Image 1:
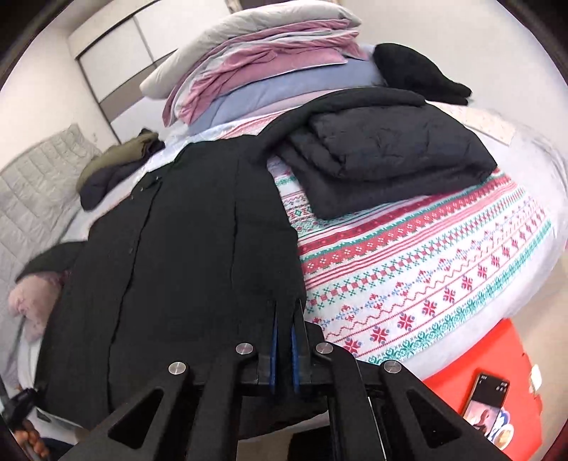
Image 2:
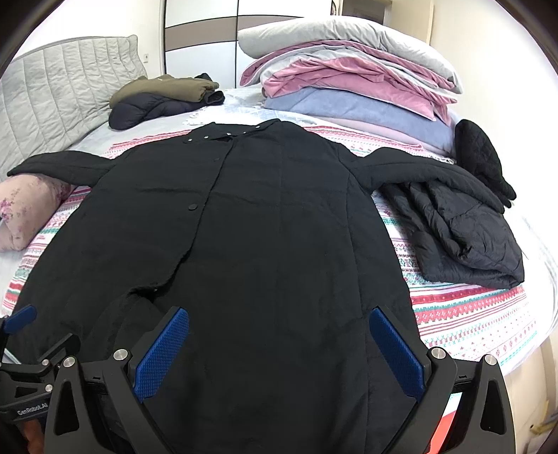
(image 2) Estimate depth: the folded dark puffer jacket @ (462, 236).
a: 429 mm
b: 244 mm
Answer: b
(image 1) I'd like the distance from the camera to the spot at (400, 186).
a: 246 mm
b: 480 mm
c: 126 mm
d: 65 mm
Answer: a
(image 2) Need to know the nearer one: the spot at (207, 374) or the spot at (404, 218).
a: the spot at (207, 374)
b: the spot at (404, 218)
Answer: a
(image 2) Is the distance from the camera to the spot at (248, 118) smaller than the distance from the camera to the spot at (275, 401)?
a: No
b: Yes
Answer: a
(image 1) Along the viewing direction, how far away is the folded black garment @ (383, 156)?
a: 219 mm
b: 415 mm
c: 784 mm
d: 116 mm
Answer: a
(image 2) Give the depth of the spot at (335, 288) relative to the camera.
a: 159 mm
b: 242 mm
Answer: b
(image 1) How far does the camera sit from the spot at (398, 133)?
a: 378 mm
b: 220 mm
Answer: b
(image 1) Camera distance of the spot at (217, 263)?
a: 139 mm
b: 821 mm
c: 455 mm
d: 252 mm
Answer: d
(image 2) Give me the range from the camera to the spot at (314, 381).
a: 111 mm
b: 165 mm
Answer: b
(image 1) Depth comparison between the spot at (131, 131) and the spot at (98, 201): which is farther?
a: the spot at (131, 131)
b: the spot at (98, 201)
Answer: a
